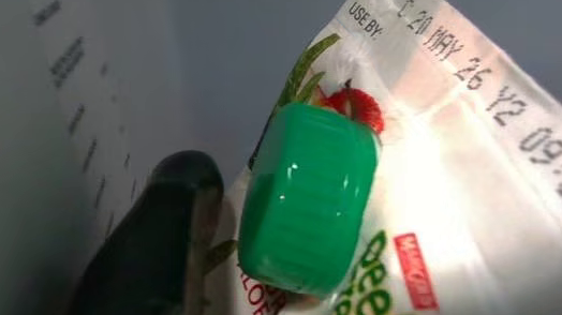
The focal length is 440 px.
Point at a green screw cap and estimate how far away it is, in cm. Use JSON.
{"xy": [307, 197], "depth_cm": 6.1}
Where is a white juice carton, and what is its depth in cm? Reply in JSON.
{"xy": [427, 218], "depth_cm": 6.3}
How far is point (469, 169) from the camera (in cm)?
6.2
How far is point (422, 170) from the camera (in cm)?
6.6
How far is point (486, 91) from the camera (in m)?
0.064
